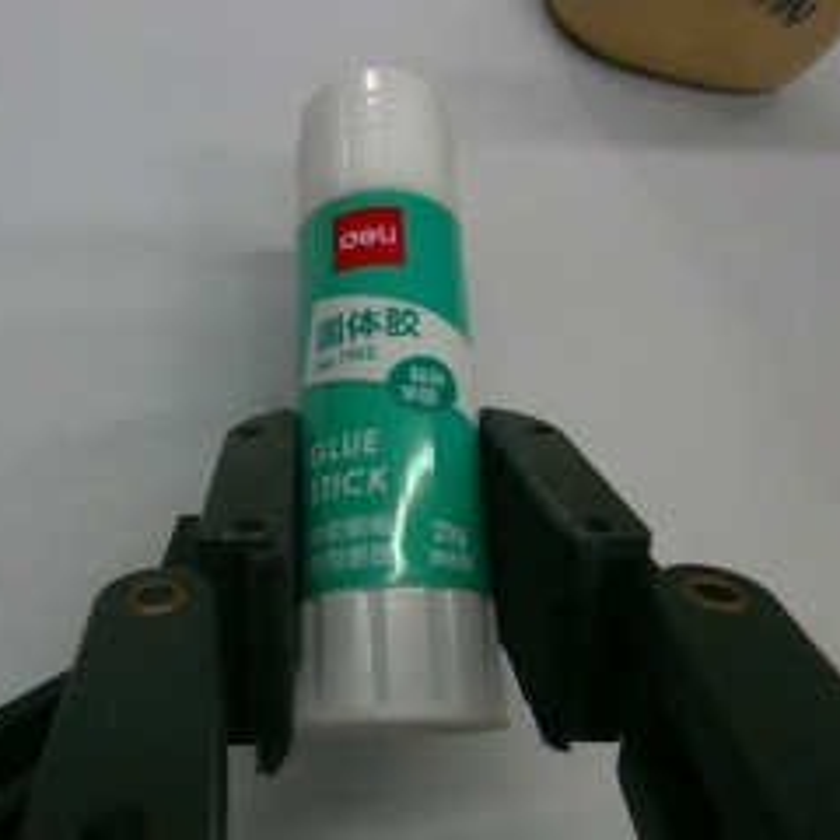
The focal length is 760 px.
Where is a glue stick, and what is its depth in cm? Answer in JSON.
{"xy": [400, 645], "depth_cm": 7.6}
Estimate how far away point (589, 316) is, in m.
0.160
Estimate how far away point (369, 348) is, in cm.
8.4
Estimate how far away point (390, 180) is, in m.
0.095
